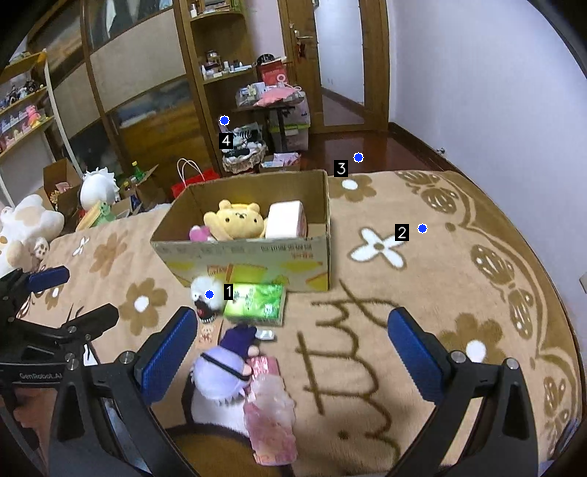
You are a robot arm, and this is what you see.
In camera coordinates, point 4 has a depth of 1347 mm.
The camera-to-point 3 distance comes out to 1561 mm.
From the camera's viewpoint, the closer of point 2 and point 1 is point 1.
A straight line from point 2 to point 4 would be 1464 mm long.
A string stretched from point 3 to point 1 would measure 1579 mm.
